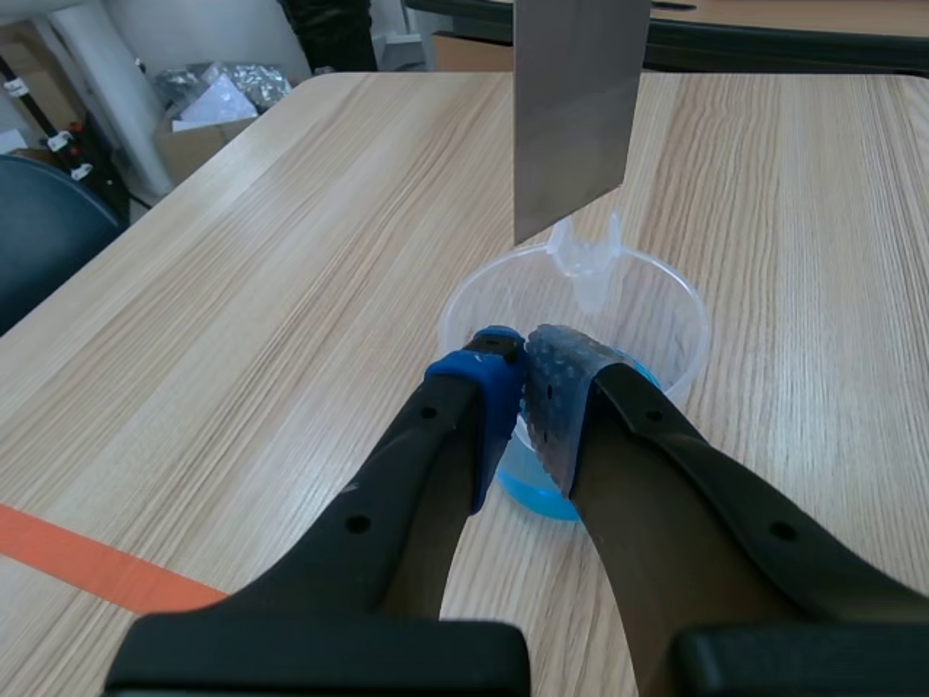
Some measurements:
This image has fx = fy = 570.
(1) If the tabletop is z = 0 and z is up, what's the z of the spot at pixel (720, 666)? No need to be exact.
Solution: about 18 cm
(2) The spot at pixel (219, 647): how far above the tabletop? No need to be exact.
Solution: about 19 cm
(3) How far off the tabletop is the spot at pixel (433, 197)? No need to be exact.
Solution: about 0 cm
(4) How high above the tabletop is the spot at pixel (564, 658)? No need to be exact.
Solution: about 0 cm
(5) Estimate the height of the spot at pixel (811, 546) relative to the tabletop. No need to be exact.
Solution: about 17 cm
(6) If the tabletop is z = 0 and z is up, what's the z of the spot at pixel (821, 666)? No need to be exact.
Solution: about 18 cm
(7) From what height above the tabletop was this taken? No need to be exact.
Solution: about 23 cm
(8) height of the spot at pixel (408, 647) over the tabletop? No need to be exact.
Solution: about 18 cm
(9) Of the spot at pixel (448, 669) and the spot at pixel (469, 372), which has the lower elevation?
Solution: the spot at pixel (469, 372)
